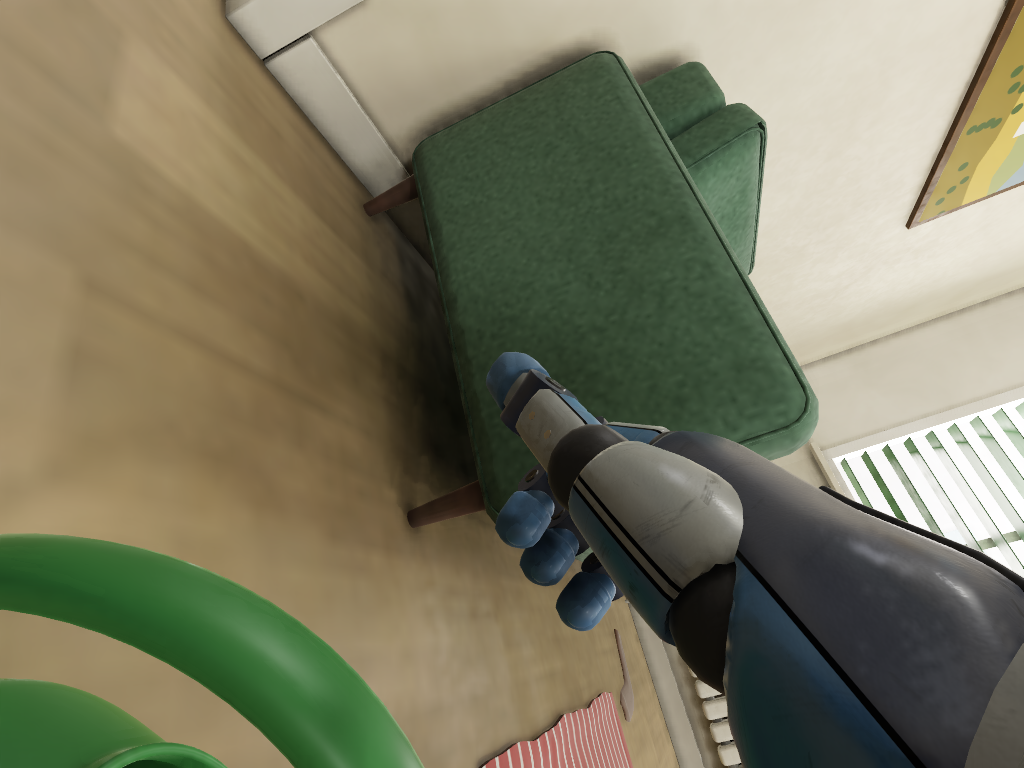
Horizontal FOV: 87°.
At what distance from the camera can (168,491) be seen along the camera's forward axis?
45.2 centimetres

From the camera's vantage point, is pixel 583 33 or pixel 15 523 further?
pixel 583 33

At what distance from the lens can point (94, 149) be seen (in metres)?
0.51

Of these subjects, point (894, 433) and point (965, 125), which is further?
point (894, 433)

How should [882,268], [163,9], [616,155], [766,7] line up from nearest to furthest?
[163,9]
[616,155]
[766,7]
[882,268]

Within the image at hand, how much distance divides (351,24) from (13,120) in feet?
2.12

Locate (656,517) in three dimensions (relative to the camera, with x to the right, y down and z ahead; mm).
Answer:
(22, 20, 82)

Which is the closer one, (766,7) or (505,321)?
(505,321)

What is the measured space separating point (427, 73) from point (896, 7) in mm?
1005

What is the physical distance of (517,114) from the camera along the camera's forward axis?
1014 mm

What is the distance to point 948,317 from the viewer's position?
259.5 centimetres

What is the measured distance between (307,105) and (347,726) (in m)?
1.13

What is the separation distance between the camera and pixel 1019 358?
243.0cm

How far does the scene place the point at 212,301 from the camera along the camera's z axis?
590mm

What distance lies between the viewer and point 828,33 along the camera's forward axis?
1.15 metres

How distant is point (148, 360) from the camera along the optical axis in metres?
0.48

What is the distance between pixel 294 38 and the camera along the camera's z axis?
0.91 metres

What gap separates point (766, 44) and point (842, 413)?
78.41 inches

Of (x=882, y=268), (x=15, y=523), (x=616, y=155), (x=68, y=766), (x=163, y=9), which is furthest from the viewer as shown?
(x=882, y=268)

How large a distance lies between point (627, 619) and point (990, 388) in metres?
1.94

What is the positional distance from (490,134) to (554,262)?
34.1cm

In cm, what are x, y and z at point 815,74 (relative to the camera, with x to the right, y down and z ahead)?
(70.0, -71.4, 123.6)

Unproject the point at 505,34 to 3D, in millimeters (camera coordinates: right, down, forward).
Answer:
(-12, -652, 1001)
